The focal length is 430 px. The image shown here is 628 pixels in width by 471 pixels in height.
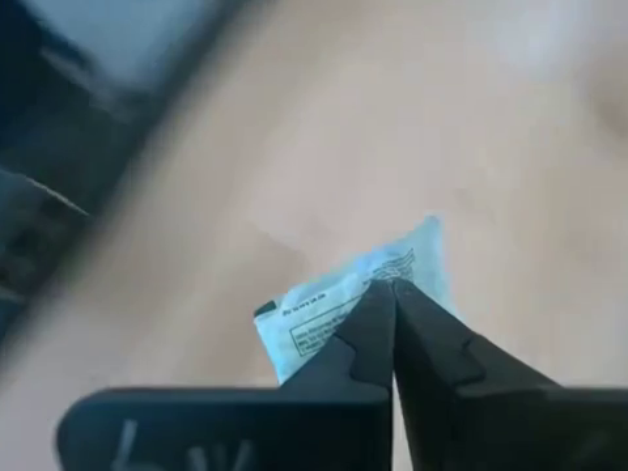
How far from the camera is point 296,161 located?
0.208m

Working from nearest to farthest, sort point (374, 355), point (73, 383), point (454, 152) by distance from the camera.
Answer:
point (374, 355)
point (73, 383)
point (454, 152)

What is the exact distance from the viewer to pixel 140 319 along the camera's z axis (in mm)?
186

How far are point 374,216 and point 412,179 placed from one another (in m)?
0.028

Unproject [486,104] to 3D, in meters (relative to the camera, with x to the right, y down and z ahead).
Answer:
(0.095, -0.072, 0.228)

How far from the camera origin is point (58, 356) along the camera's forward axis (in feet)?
0.592

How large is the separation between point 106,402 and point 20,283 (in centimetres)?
16.9

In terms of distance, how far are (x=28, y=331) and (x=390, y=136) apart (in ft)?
0.608

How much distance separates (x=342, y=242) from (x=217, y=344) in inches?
2.85

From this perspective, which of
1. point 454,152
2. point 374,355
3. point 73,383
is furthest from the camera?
point 454,152

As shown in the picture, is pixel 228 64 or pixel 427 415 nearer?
pixel 427 415

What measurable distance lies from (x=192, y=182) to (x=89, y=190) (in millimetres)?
42

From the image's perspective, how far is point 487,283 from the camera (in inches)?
8.19

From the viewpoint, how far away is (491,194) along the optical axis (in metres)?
0.218

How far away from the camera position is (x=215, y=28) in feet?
0.698

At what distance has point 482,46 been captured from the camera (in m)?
0.235

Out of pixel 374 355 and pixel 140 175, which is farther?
pixel 140 175

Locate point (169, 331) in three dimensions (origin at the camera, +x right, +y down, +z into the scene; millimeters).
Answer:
(-62, 41, 187)

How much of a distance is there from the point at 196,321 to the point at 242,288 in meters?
0.024

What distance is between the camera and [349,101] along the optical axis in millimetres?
218

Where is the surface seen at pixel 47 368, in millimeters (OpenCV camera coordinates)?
(-109, 54, 179)

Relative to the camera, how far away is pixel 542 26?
24.2 centimetres
